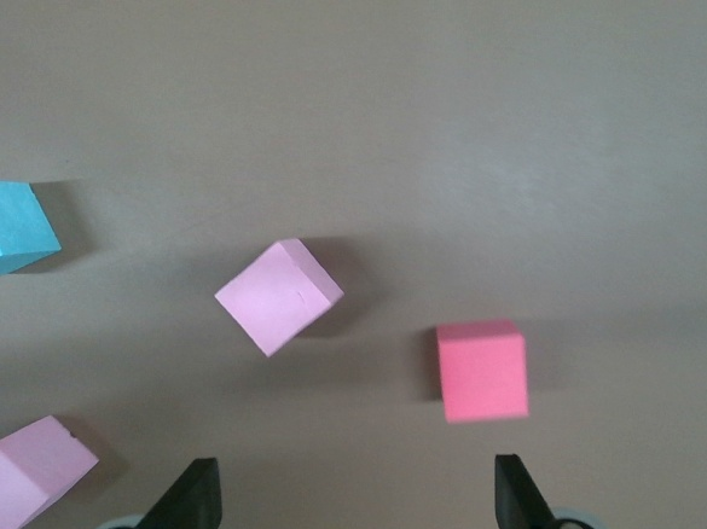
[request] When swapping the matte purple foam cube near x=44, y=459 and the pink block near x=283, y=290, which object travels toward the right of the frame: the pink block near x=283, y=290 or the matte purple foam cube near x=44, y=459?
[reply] the matte purple foam cube
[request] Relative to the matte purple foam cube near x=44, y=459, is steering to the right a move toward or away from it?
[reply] away from
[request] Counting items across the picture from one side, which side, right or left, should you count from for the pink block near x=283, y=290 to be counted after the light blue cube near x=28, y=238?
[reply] left
